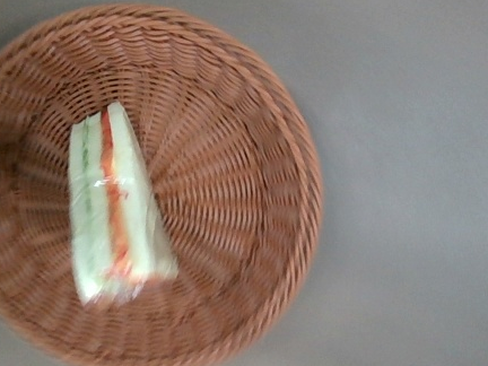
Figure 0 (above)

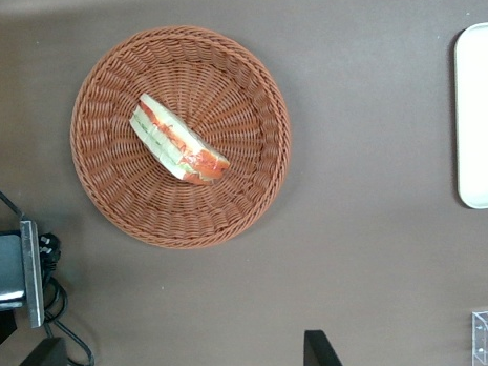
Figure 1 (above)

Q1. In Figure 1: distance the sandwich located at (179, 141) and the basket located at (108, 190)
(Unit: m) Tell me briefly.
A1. Around 0.151 m.

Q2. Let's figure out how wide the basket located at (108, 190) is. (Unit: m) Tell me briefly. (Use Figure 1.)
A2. I'd estimate 0.294 m.

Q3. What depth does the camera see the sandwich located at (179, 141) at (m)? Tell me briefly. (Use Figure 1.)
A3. About 0.486 m from the camera.

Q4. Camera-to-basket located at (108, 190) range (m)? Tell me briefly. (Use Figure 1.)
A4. Somewhere near 0.569 m.

